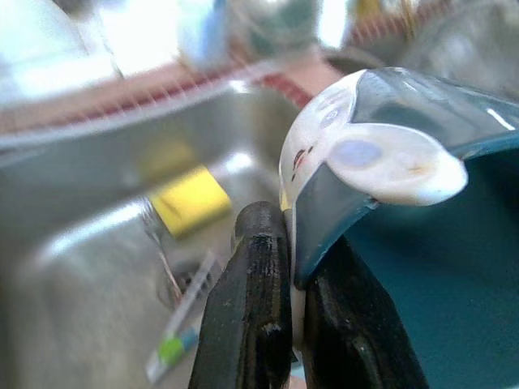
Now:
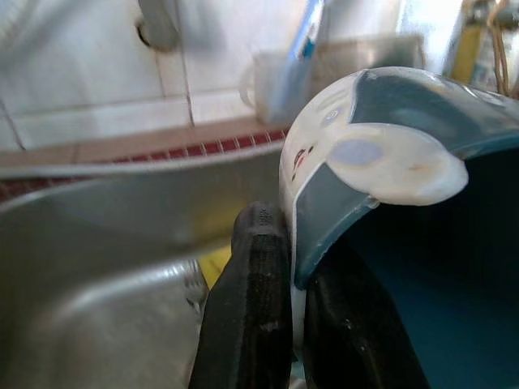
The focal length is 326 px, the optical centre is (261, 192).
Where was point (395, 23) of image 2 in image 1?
out of view
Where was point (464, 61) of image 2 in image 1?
out of view
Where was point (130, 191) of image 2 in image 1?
[76, 152]
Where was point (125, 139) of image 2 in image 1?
[55, 99]
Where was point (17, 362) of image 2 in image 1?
[17, 303]
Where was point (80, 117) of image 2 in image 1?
[2, 82]
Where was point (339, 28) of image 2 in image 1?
out of view
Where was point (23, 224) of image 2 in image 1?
out of view
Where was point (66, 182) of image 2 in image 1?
[13, 153]
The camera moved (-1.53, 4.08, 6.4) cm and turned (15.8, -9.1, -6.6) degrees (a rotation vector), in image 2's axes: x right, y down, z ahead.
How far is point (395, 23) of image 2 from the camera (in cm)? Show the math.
In image 1: out of view, so can't triangulate
Depth ≈ 41.0 cm
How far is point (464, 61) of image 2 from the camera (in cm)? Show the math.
In image 1: out of view, so can't triangulate
Depth ≈ 47.8 cm
